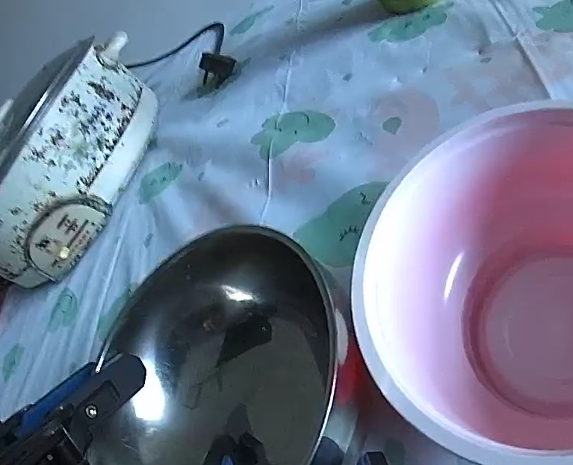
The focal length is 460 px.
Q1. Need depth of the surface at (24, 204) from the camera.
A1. approx. 36.7 cm

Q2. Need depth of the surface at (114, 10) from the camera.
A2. approx. 166.9 cm

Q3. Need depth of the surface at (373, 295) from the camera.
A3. approx. 13.2 cm

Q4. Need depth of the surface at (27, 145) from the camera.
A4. approx. 35.2 cm

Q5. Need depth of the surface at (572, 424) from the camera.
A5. approx. 11.6 cm

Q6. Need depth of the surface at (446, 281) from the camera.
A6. approx. 15.4 cm

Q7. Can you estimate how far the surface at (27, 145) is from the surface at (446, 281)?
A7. approx. 35.6 cm

